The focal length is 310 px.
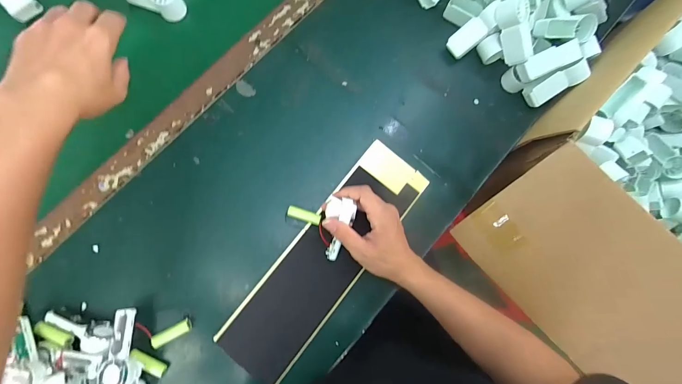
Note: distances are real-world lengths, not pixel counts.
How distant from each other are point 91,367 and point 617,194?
2.226 ft

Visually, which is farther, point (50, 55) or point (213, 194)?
point (213, 194)

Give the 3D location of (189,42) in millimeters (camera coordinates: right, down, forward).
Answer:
(-260, -256, 531)

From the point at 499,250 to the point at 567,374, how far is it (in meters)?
0.163

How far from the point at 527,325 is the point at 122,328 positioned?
555 millimetres

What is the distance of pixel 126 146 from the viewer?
46.0 centimetres

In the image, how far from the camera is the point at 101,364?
1.263 feet

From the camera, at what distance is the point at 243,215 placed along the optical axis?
0.473 metres

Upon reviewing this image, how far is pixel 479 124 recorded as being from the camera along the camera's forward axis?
0.514m

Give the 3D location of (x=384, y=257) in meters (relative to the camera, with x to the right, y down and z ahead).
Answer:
(0.055, 0.084, 0.393)

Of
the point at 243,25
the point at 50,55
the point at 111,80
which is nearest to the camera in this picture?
the point at 50,55

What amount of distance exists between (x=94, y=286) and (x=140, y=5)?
0.428 m

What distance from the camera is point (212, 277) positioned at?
0.457 m

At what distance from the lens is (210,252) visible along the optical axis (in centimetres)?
46.2

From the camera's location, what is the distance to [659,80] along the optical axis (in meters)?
0.469

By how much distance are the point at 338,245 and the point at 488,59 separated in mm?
395

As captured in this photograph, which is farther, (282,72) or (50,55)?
(282,72)

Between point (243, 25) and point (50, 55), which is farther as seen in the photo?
point (243, 25)

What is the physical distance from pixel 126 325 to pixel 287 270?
0.695 feet

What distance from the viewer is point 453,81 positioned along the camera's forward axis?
1.731 feet

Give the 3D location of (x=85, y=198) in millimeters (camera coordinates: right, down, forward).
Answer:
(-369, 9, 448)

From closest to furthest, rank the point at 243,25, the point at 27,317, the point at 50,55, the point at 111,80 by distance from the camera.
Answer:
the point at 50,55 → the point at 111,80 → the point at 27,317 → the point at 243,25

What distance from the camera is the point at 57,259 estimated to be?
43.6cm
